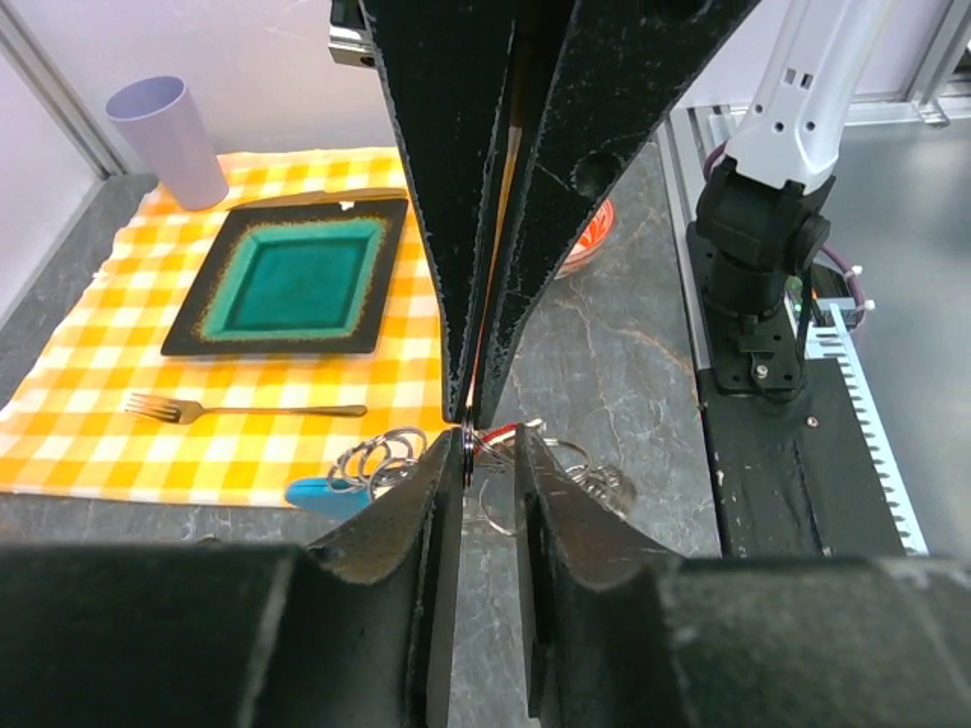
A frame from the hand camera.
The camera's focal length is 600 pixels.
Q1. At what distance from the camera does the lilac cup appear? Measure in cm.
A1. 62 cm

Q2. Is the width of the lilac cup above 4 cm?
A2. yes

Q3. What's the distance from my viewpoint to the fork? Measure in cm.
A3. 52 cm

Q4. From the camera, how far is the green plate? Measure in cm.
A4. 60 cm

